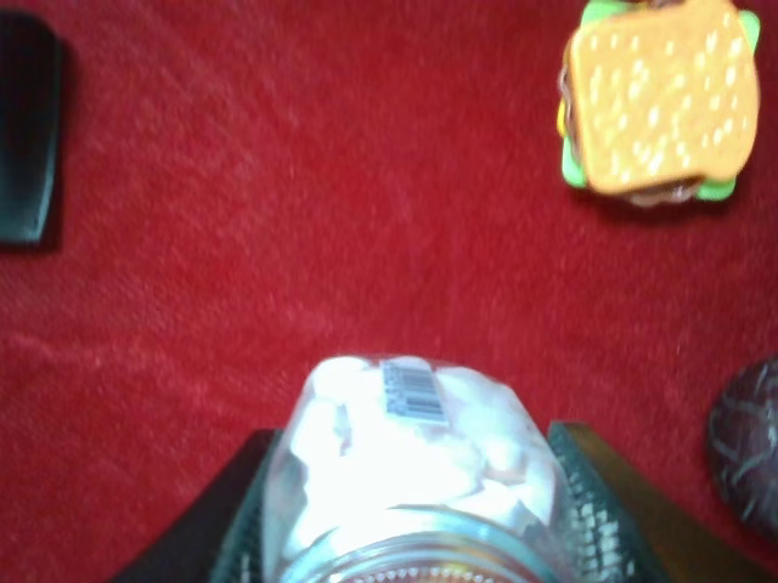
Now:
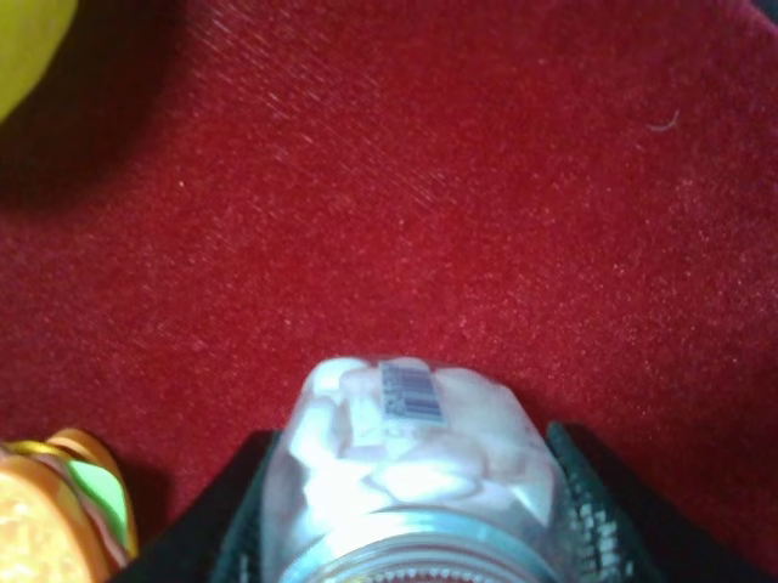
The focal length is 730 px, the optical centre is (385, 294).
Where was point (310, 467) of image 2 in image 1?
moved
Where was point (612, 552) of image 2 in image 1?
on the gripper
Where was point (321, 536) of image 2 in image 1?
moved
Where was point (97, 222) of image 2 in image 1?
out of view
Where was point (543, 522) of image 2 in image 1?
moved
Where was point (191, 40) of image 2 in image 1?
out of view
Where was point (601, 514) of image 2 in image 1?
on the gripper
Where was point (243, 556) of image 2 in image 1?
on the gripper
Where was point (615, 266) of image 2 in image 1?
out of view
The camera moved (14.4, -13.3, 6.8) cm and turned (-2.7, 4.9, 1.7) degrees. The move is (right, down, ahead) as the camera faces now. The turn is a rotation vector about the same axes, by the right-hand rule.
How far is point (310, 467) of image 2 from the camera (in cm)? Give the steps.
Same point in image 1: it moved, so can't triangulate
Depth ≈ 9.7 cm
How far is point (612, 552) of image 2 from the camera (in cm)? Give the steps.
Same point in image 1: it moves with the camera, so can't triangulate
Depth ≈ 9.2 cm
